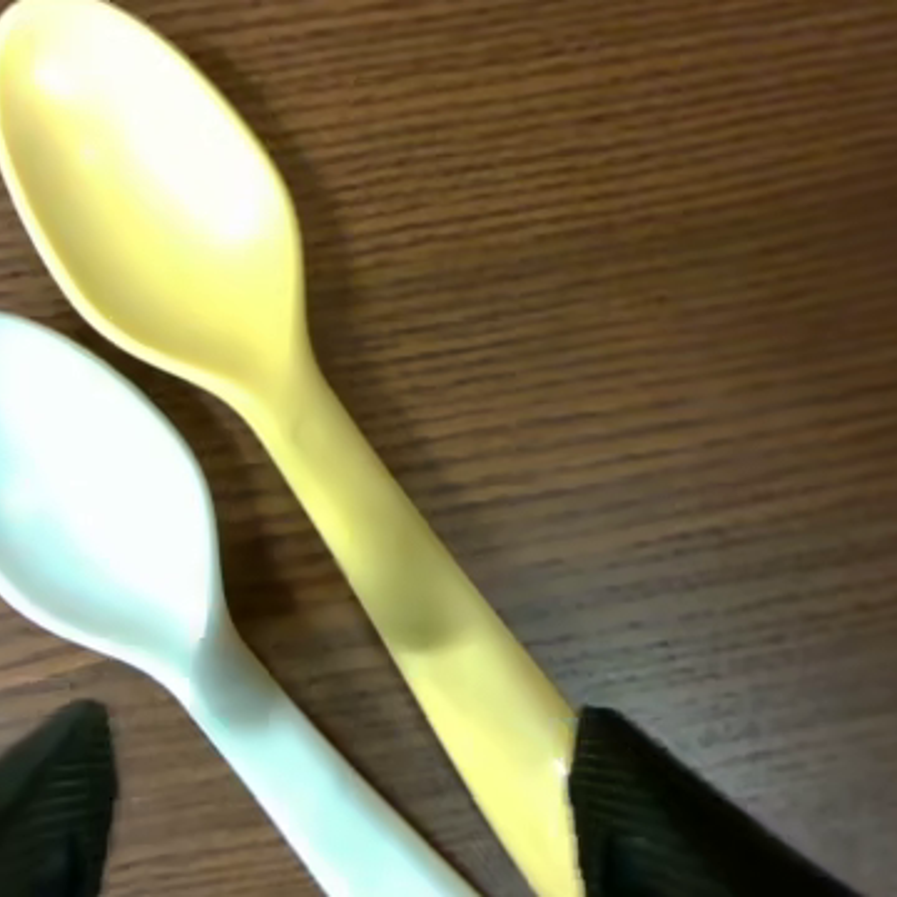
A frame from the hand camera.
Would the gripper still be short of the white spoon at (53, 462) after advancing 0.6 in in the direction it points?
1) No
2) Yes
-> 2)
Would the gripper still be short of the yellow spoon at (135, 165) after advancing 1 in in the direction it points?
1) No
2) Yes
-> 2)
sideways + vertical offset from gripper axis to the white spoon at (53, 462)
1) left 1.6 in; up 0.8 in
2) right 1.6 in; up 0.8 in
3) right 1.6 in; down 0.8 in
4) left 1.6 in; down 0.8 in
-> 1)
